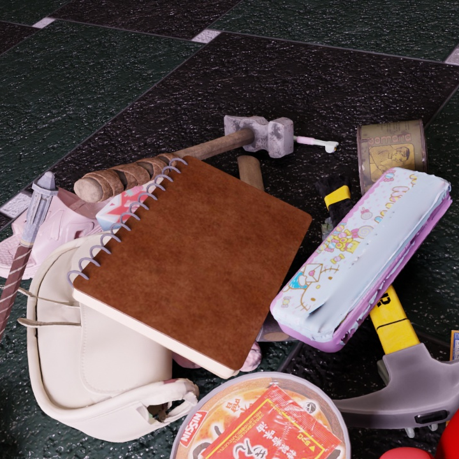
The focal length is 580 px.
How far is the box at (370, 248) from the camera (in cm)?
54.6
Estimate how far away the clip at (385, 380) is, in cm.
51.2
